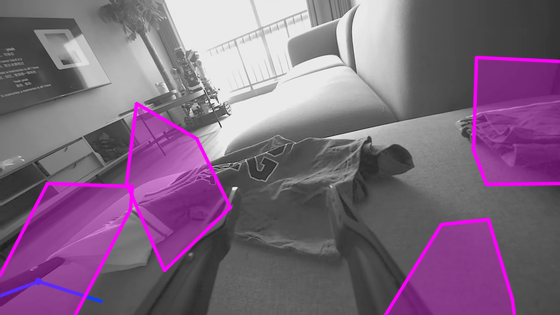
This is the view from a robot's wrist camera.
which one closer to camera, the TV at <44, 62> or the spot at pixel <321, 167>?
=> the spot at pixel <321, 167>
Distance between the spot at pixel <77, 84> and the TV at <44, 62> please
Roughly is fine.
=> 33 cm
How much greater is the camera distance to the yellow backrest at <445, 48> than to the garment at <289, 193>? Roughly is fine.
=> 18 cm
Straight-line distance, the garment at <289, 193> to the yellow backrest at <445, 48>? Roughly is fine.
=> 47 cm
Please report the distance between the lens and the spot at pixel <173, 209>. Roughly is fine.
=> 33 cm
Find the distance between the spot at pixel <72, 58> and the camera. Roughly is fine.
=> 218 cm
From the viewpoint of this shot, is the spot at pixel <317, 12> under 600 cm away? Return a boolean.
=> true
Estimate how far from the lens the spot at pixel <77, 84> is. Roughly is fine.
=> 222 cm
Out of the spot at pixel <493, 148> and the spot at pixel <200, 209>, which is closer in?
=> the spot at pixel <493, 148>
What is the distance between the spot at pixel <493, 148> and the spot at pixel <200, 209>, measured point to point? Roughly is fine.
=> 38 cm
